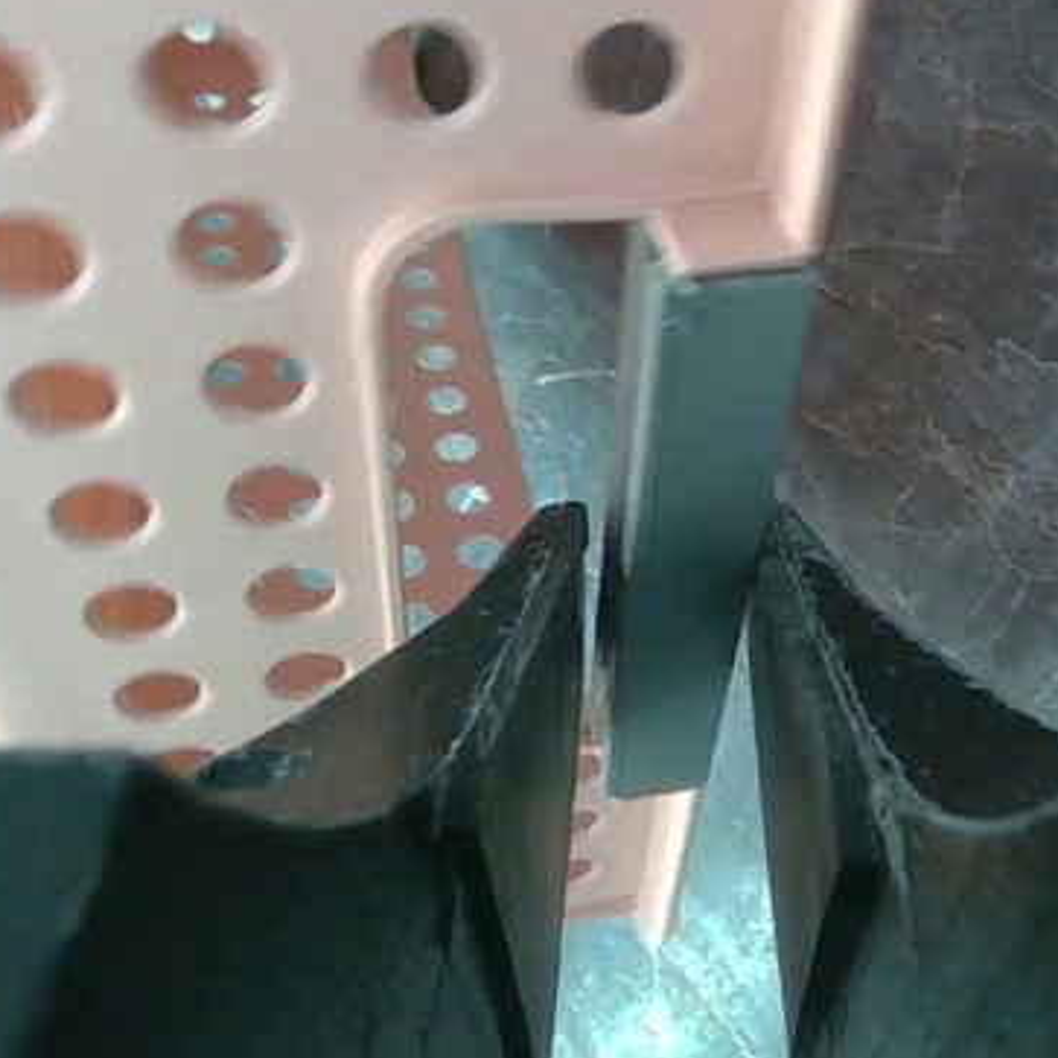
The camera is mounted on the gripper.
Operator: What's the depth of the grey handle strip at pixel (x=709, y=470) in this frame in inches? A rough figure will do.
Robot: 5 inches.
